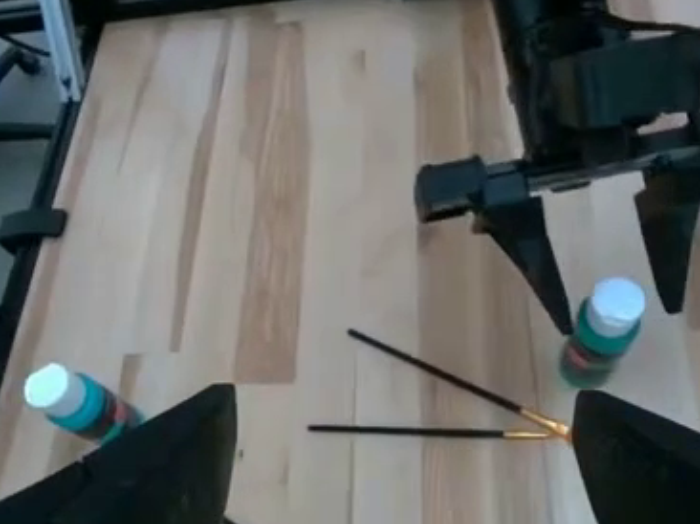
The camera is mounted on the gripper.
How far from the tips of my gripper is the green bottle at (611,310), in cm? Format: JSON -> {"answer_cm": 25}
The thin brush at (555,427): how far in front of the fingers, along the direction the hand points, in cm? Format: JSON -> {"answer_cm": 25}
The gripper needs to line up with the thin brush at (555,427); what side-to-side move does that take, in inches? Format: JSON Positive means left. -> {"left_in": -5}
